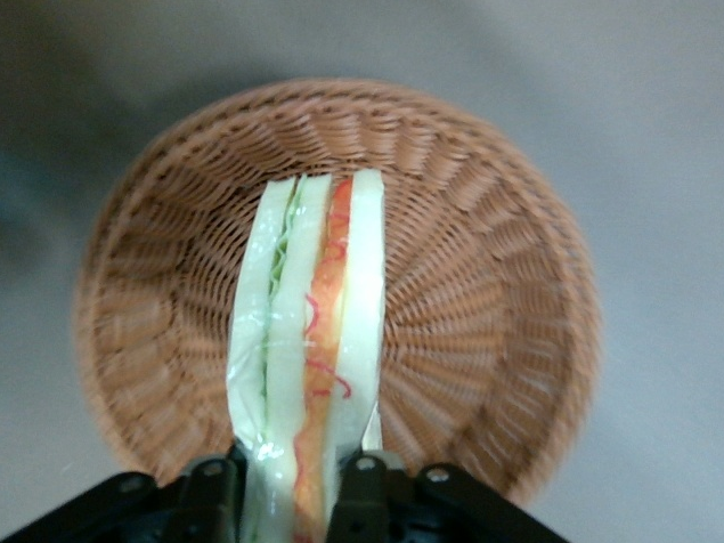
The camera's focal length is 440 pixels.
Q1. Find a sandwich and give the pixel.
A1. (311, 363)

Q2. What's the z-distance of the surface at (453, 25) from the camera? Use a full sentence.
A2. The range from the camera to the surface at (453, 25) is 10.3 inches.

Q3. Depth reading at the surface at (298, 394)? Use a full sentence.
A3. The camera is separated from the surface at (298, 394) by 5.0 inches.

